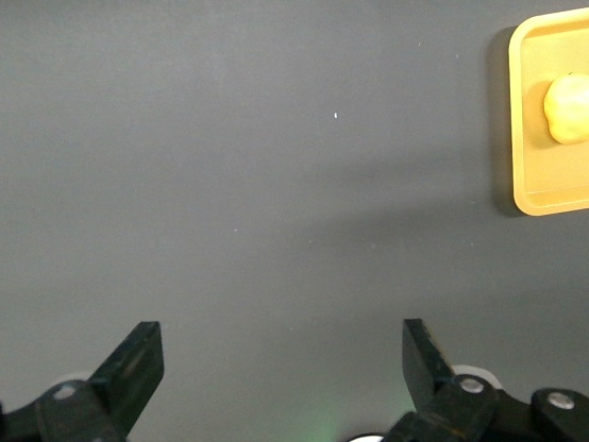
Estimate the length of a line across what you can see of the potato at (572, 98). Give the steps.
True size ~ 8.5 cm
Edges: (566, 74), (584, 139)
Size in the image = sqrt((584 - 566)**2 + (139 - 74)**2) = 67 px
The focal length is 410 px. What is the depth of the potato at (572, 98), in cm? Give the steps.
Depth = focal length * true size / size in the image = 410 * 8.5 / 67 = 52.0 cm
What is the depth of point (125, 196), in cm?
58.6
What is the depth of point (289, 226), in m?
0.599
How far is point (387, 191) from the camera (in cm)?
58.7
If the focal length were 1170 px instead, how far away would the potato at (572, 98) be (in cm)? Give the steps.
Depth = focal length * true size / size in the image = 1170 * 8.5 / 67 = 148.4 cm
